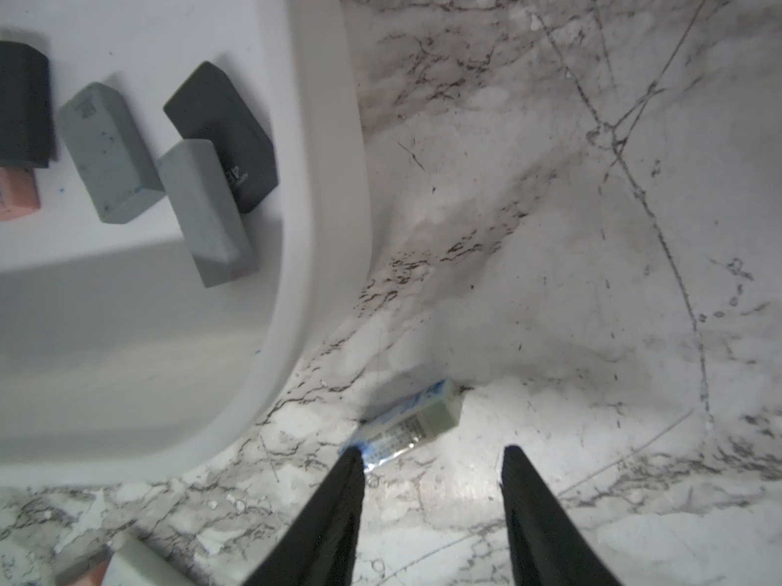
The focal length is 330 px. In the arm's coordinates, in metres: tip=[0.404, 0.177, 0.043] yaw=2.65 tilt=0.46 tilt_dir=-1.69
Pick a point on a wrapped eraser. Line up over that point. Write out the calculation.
Wrapped eraser: at (414, 417)
Spot straight below the gripper: (451, 423)
Offset right in the image ≈ -0.009 m
Offset up in the image ≈ 0.009 m
Image right, in the arm's axes = (cos(yaw), sin(yaw)) = (cos(2.65), sin(2.65)) = (-0.882, 0.472)
Image up, in the arm's axes = (-sin(yaw), cos(yaw)) = (-0.472, -0.882)
Move = offset right · image right + offset up · image up = -0.009 · (-0.882, 0.472) + 0.009 · (-0.472, -0.882) = (0.004, -0.012) m
Goal = tip + move = (0.404, 0.177) + (0.004, -0.012) = (0.408, 0.165) m
Distance to move = √(0.004² + (-0.012)²) = 0.013 m
Already lined up (within 0.02 m)? 0.013 < 0.02, so yes
